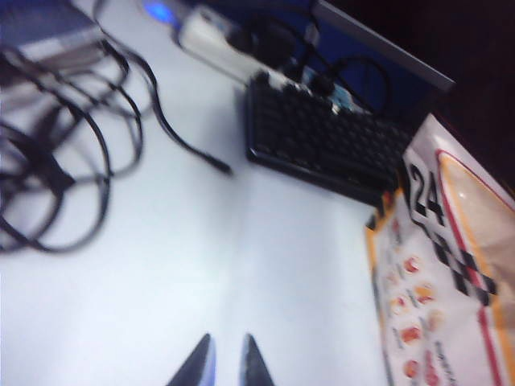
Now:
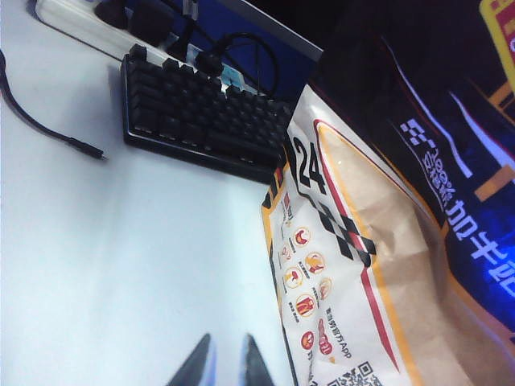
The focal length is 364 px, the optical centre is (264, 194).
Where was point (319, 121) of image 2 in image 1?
[441, 151]
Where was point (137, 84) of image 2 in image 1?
[260, 106]
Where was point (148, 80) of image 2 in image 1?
[270, 102]
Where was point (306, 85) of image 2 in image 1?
[430, 114]
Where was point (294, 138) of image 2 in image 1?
[410, 165]
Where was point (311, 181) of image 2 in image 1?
[428, 210]
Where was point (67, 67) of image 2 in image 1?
[202, 89]
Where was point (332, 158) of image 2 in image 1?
[454, 190]
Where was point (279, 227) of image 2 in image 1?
[385, 251]
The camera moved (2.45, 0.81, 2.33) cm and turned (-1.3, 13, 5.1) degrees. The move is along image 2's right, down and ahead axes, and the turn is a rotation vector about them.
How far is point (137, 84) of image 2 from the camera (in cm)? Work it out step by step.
Same point in image 1: (260, 106)
Lens distortion: small
Corrected for the turn = (260, 106) rotated by (1.3, -13, -5.1) degrees = (167, 99)
Parallax in x = 167 - 137 = 30 px
Pixels from centre = 167 - 264 = -97 px
Depth = (focal length * move right - pixels from centre * move ahead) / parallax = (364 * 2.45 - (-97) * 2.33) / 30 = (891.8 - (-226.01)) / 30 = 1117.81 / 30 = 37.3 cm
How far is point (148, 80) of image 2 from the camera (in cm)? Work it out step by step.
Same point in image 1: (270, 102)
Lens distortion: small
Corrected for the turn = (270, 102) rotated by (1.3, -13, -5.1) degrees = (177, 94)
Parallax in x = 177 - 148 = 29 px
Pixels from centre = 177 - 264 = -87 px
Depth = (focal length * move right - pixels from centre * move ahead) / parallax = (364 * 2.45 - (-87) * 2.33) / 29 = (891.8 - (-202.71)) / 29 = 1094.51 / 29 = 37.7 cm
